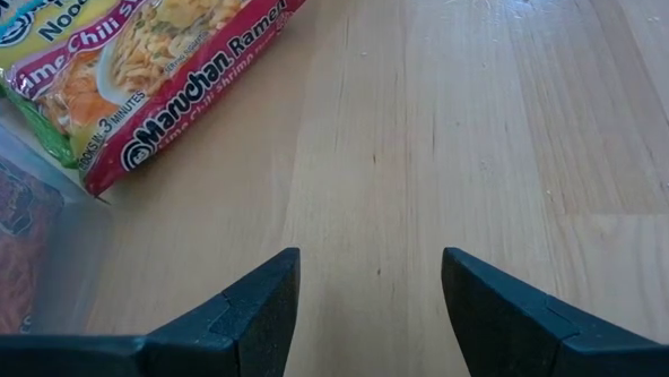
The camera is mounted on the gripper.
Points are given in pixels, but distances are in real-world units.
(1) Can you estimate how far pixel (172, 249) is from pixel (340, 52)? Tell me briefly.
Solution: roughly 120 millimeters
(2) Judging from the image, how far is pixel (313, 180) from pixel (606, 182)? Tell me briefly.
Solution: Roughly 105 millimeters.
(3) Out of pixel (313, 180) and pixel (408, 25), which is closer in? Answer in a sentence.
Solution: The nearer one is pixel (313, 180).
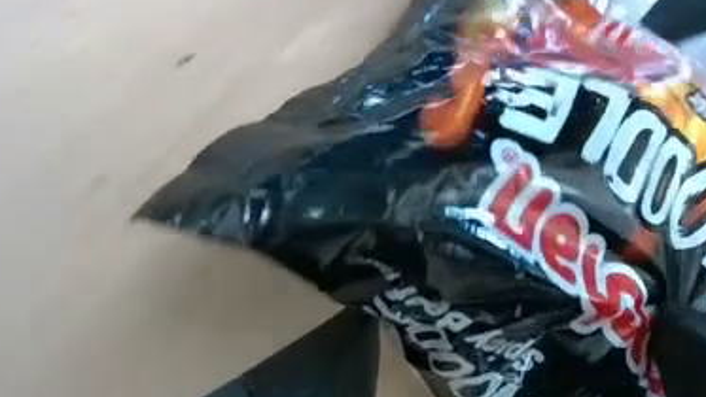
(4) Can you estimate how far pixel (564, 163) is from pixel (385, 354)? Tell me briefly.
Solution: roughly 58 millimeters
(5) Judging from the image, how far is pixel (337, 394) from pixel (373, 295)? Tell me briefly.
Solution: Roughly 16 millimeters.
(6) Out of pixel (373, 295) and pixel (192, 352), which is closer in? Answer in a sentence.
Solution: The nearer one is pixel (373, 295).
